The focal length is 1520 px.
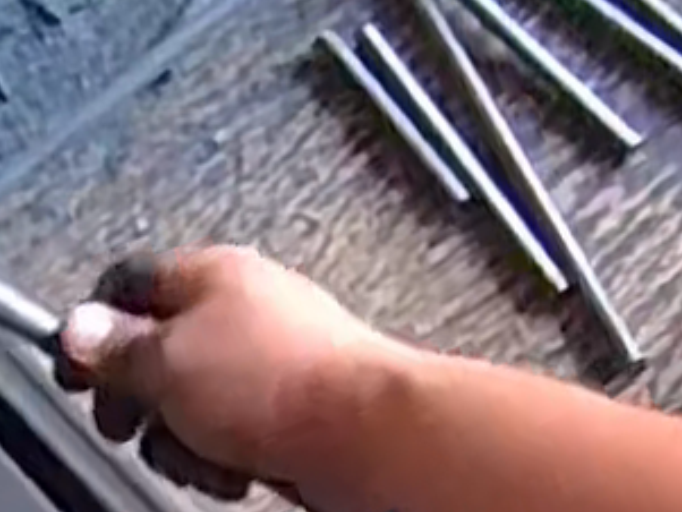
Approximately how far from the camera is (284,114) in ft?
2.44

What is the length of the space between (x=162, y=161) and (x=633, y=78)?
23.2 centimetres

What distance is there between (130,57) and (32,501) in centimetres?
23.6

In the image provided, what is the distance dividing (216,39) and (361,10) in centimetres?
7.3

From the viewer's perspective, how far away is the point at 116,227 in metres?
0.73

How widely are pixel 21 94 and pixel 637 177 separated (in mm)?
302

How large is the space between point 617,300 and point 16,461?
271mm

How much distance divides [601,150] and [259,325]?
1.025 ft

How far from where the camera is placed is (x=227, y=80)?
75.1 centimetres

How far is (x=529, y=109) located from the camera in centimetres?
72.8

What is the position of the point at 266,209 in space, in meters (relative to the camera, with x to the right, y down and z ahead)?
(-0.035, -0.022, 0.732)

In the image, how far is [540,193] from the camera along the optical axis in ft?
2.34

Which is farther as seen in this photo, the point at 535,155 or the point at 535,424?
the point at 535,155

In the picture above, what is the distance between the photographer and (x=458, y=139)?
0.72m

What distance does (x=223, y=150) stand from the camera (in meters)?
0.74

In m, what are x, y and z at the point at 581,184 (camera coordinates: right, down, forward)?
(0.114, -0.034, 0.713)

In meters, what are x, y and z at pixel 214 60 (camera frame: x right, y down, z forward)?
(-0.062, -0.097, 0.754)

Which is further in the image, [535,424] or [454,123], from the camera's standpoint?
[454,123]

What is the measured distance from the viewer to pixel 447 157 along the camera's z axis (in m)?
0.72

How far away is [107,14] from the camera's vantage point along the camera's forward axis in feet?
2.52
